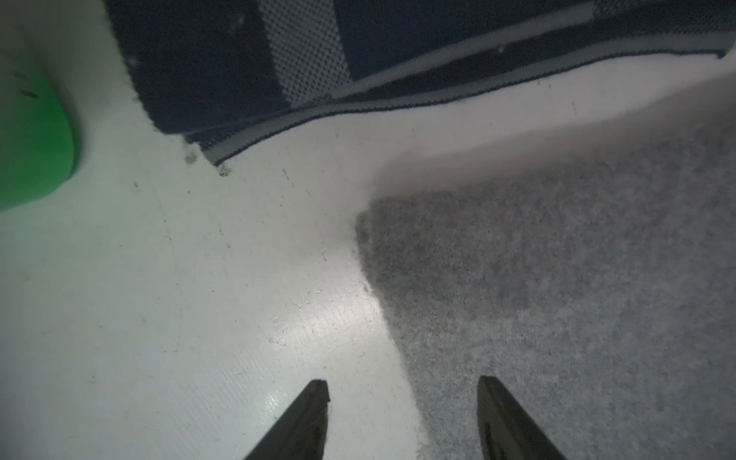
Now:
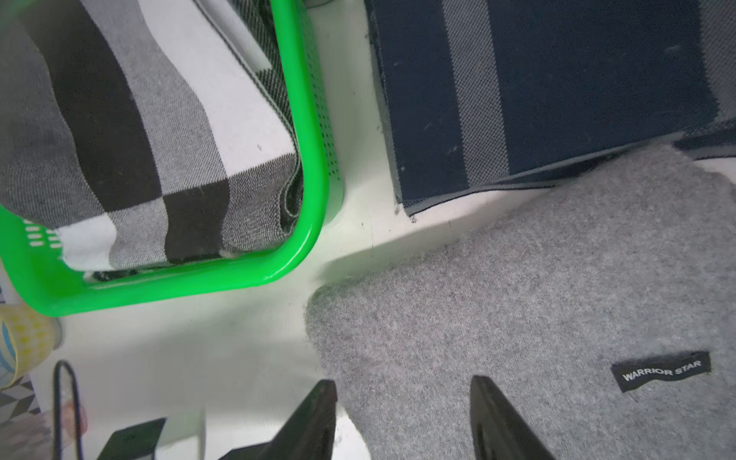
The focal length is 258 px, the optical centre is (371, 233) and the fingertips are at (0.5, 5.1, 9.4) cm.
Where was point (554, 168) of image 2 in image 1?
[430, 67]
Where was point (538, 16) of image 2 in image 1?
out of view
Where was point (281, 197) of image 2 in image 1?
out of view
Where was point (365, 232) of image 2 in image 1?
[146, 198]
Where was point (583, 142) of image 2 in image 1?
[461, 12]
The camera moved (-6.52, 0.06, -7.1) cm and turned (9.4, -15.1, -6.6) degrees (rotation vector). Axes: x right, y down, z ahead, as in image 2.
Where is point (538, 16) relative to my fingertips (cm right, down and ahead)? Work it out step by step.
Same point in image 1: out of view, so can't triangulate
Depth ≈ 16.7 cm
Right of the camera ≈ 10.8 cm
Down from the camera ≈ -13.2 cm
Offset = (right, down, depth) - fingertips = (10.8, -13.2, 16.7) - (0.5, 5.1, 9.4) = (10.3, -18.3, 7.3) cm
Between the fingers? no
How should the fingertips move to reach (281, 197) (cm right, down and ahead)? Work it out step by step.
Same point in image 1: out of view, so can't triangulate
Depth ≈ 17.5 cm
Right of the camera = (x - centre x) · depth / focal length = (281 - 371) · 17.5 / 258 = -6.1 cm
Down from the camera = (y - centre y) · depth / focal length = (197 - 233) · 17.5 / 258 = -2.4 cm
Offset = (right, down, depth) - fingertips = (-6.1, -2.4, 17.5) - (0.5, 5.1, 9.4) = (-6.6, -7.5, 8.1) cm
Between the fingers? no
